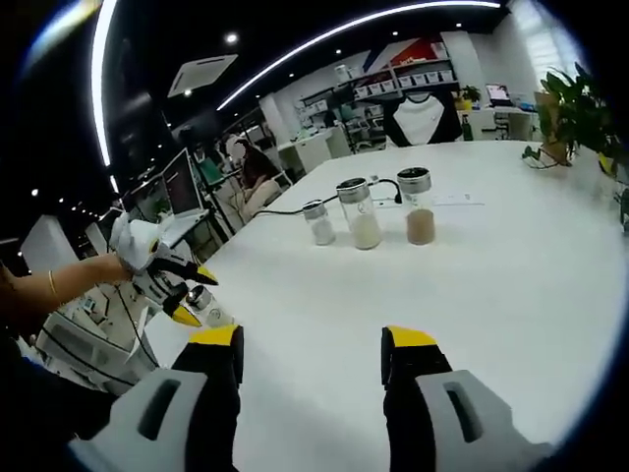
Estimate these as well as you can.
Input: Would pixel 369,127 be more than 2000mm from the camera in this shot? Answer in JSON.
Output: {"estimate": true}
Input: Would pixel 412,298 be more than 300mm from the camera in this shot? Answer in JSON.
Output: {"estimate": false}
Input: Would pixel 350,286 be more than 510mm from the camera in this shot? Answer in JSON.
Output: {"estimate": false}
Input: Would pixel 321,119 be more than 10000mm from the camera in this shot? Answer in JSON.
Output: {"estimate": false}
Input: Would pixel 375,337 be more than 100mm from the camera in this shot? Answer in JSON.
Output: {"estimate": true}
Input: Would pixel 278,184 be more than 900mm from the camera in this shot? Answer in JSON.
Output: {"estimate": true}
